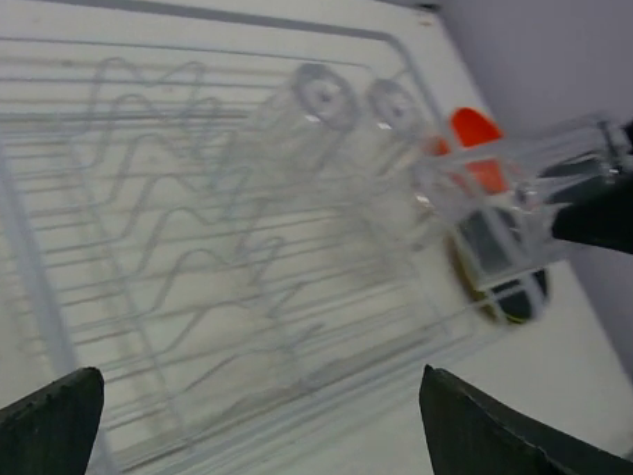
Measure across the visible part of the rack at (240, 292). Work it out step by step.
True size ~ 34.1 cm
Opposite edges: (170, 5), (290, 442)
Size in the image = sqrt((290 - 170)**2 + (442 - 5)**2) = 453 px
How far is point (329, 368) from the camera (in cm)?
47.1
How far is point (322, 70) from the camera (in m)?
0.45
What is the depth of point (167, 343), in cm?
40.1
